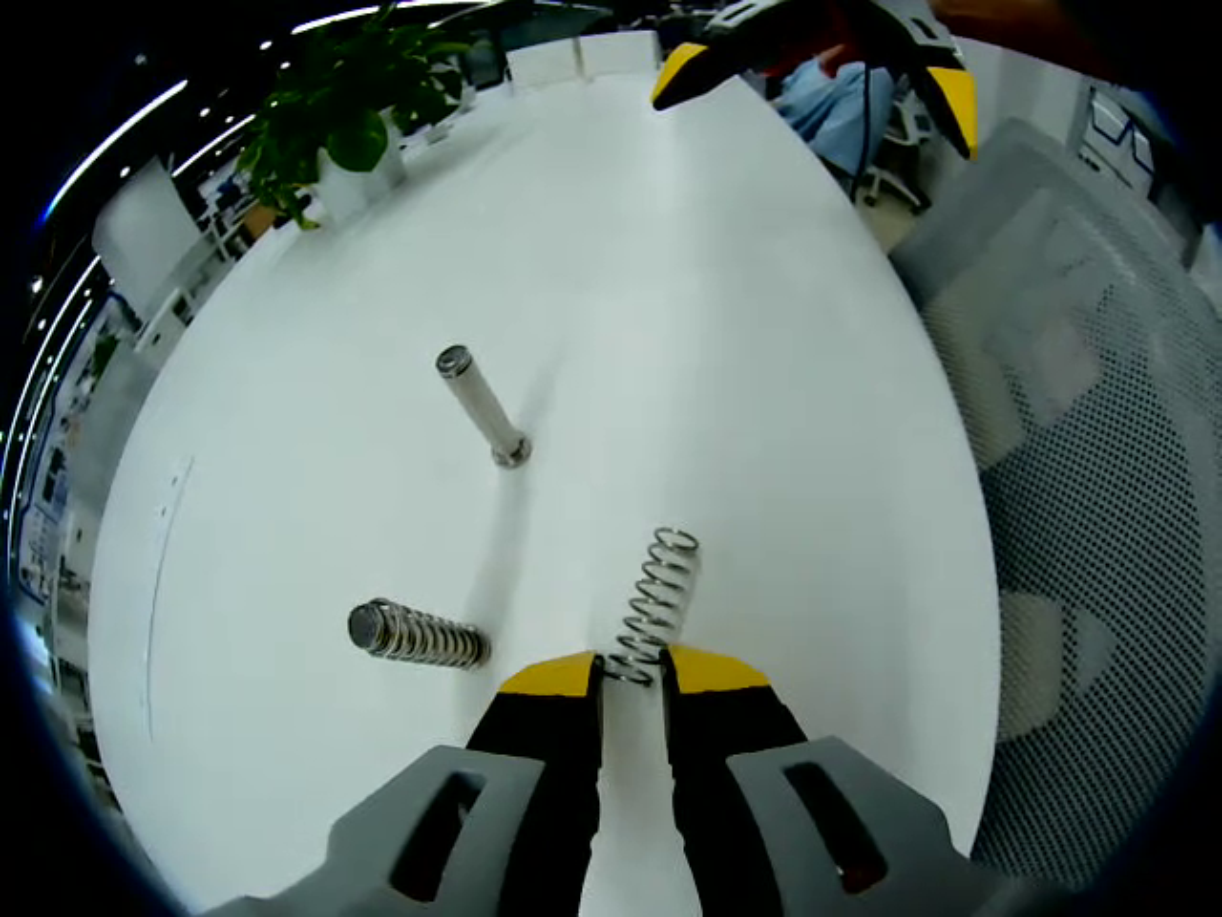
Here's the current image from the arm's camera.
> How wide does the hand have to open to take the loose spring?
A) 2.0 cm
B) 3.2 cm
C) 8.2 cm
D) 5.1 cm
A
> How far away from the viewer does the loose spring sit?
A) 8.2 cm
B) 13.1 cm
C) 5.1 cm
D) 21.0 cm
B
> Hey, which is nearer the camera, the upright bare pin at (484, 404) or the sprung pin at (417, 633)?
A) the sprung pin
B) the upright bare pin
A
